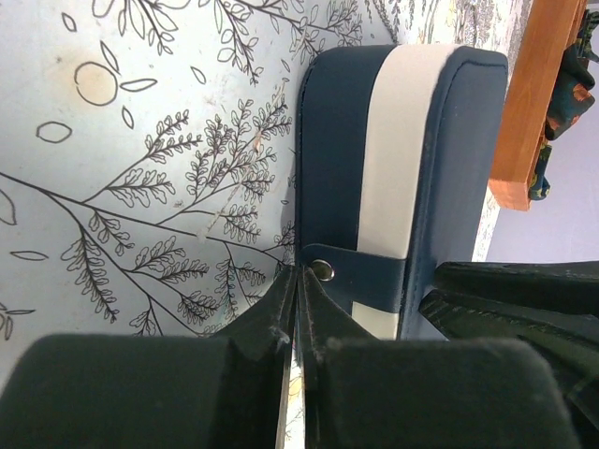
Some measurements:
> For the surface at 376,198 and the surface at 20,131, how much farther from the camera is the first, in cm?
5.3
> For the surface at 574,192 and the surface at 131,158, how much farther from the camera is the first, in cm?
60.5
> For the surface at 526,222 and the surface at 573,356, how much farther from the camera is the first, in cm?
61.5
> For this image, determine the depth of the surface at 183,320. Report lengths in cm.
11.5
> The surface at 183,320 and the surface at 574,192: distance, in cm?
81.3
